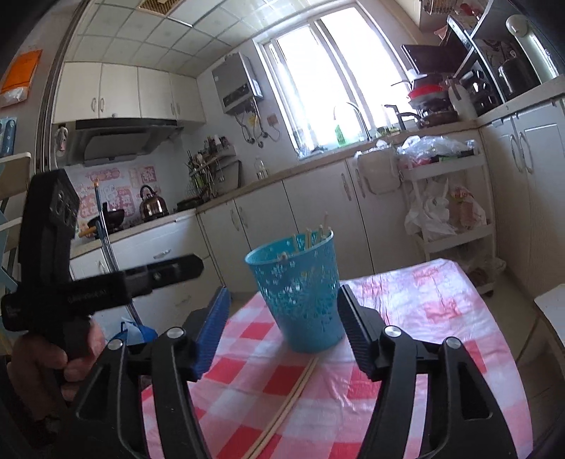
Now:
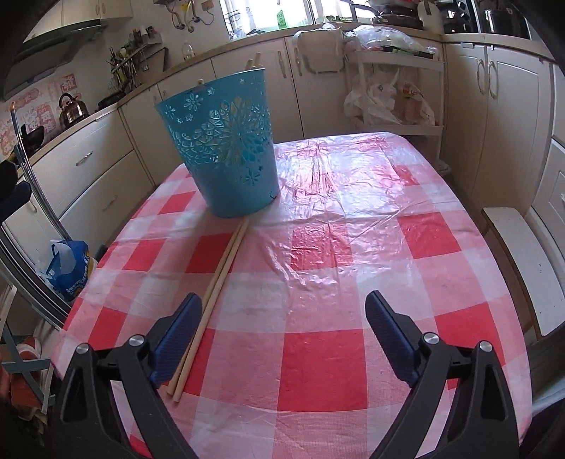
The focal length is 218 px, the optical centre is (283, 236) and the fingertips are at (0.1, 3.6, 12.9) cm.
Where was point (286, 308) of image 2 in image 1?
[338, 425]
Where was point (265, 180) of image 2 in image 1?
[333, 327]
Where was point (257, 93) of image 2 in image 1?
[327, 260]
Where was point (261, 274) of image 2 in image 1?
[323, 400]
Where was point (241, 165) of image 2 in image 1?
[315, 317]
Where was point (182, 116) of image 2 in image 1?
[269, 279]
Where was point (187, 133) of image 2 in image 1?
[273, 292]
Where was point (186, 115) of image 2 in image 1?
[273, 279]
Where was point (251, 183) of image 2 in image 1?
[322, 330]
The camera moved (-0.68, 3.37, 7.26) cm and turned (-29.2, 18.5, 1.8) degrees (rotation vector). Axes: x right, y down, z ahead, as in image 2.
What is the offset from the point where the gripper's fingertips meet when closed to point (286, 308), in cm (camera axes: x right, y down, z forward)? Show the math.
Same point in image 1: (338, 425)
Lens distortion: too large to triangulate
Estimated depth ≈ 15.9 cm
Right of the camera = (x - centre x) * depth / focal length = (286 - 283) * 15.9 / 218 = 0.2 cm
Down from the camera = (y - centre y) * depth / focal length = (308 - 236) * 15.9 / 218 = 5.3 cm
From the fingertips = (right, down, depth) - fingertips = (0.2, 5.3, 15.9) - (0.1, 3.6, 12.9) = (0.1, 1.7, 3.0) cm
Between the fingers? no
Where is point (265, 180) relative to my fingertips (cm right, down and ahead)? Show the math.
Same point in image 1: (333, 327)
Lens distortion: too large to triangulate
Estimated depth ≈ 24.5 cm
Right of the camera ≈ -2.2 cm
Down from the camera ≈ -6.5 cm
From the fingertips = (right, down, depth) - fingertips = (-2.2, -6.5, 24.5) - (0.1, 3.6, 12.9) = (-2.3, -10.1, 11.6) cm
Between the fingers? no
